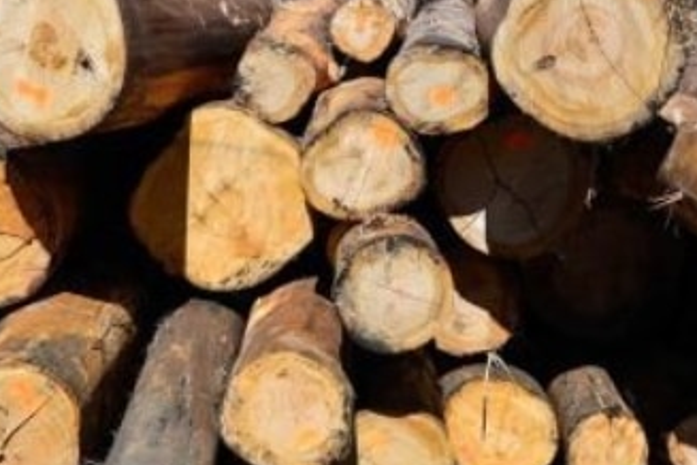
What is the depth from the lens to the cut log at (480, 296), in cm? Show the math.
Edge pixels: (467, 248), (467, 357)
True span across the line of sight ≈ 35.2 cm
Span in the image = 357 - 248 = 109 px
Focal length ≈ 1140 px
Depth = focal length * true span / span in the image = 1140 * 35.2 / 109 = 368.1 cm
